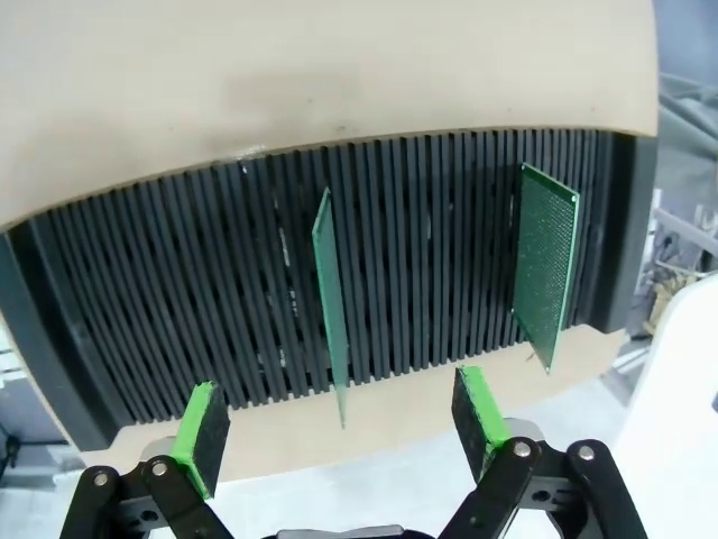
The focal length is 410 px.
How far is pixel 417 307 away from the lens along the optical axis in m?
0.28

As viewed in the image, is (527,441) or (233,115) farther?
(233,115)

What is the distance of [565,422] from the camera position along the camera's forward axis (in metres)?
1.52

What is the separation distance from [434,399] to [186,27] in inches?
13.78

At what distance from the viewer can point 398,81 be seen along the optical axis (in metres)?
0.23

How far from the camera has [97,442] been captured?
240mm

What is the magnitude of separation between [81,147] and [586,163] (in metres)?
0.35

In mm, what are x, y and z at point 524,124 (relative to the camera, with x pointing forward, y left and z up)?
(266, -120, 113)

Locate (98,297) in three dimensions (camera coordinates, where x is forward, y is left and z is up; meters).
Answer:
(0.224, 0.168, -0.011)

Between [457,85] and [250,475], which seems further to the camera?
[250,475]

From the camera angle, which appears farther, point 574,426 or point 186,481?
point 574,426

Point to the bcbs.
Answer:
(331,303)

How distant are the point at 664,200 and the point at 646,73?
166.1 cm

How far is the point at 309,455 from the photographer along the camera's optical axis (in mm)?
354

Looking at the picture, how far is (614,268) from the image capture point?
11.55 inches

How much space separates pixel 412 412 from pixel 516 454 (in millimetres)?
280

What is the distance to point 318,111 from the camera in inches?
9.16

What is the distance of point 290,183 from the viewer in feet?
0.75

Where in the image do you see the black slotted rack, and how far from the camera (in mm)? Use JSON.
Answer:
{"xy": [168, 292], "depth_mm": 237}
